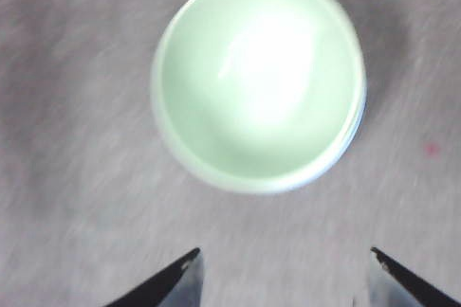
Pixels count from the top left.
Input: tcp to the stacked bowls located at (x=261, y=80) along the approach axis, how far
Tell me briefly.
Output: The stacked bowls are 22.3 cm ahead.
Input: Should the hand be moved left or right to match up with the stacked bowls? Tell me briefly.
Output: The stacked bowls? left.
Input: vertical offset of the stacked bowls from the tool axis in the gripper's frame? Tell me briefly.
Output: Jog 2.2 cm up.
